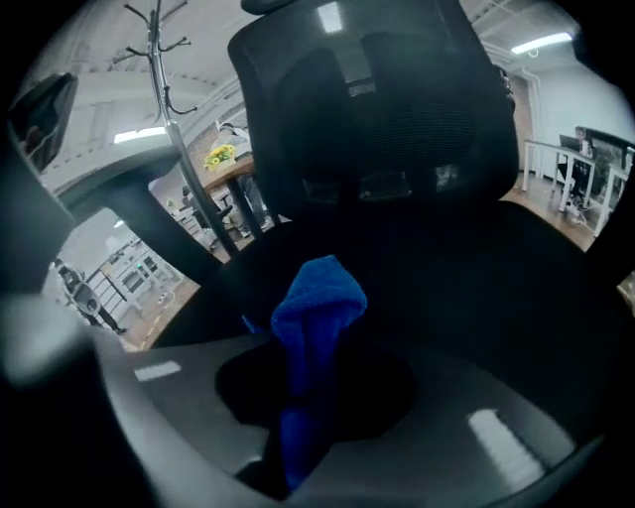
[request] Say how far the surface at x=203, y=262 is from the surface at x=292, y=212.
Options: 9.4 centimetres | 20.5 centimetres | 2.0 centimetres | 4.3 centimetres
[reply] 20.5 centimetres
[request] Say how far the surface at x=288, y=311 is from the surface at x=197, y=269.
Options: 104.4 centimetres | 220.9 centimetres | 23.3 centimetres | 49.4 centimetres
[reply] 23.3 centimetres
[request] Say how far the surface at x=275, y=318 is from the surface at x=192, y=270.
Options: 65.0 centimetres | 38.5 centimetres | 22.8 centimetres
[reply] 22.8 centimetres
